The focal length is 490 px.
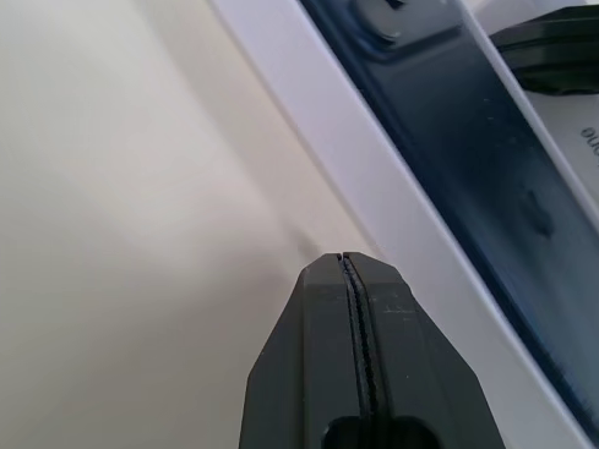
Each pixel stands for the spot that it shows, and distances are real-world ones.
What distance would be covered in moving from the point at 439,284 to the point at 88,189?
7.8 centimetres

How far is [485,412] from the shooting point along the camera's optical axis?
0.062m

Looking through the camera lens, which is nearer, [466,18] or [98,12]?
[98,12]

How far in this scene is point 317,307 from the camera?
0.235ft

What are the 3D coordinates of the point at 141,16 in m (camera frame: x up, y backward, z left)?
(0.050, -0.115, 0.038)

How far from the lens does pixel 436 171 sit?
11.8cm

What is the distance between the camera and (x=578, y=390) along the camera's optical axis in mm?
120

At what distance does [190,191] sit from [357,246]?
0.150 ft

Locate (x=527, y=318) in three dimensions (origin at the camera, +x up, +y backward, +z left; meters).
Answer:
(-0.022, -0.113, -0.054)

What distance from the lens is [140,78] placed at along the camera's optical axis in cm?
10.8

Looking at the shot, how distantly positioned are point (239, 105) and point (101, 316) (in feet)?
0.212

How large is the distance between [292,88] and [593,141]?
0.587 ft

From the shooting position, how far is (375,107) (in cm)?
11.5

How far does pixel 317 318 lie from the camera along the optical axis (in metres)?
0.069

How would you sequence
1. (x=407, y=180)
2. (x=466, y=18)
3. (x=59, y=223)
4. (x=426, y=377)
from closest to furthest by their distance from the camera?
(x=426, y=377)
(x=59, y=223)
(x=407, y=180)
(x=466, y=18)

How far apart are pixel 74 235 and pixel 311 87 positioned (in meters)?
0.064

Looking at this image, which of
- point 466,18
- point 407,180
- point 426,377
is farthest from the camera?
point 466,18

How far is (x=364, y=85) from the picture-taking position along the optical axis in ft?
0.376

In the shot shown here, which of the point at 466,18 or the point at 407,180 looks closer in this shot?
the point at 407,180

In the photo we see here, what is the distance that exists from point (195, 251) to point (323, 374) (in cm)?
4.6

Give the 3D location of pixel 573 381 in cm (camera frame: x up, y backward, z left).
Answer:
(-3.9, -12.0, -6.9)

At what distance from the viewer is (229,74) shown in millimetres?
125

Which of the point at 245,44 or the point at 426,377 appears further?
the point at 245,44
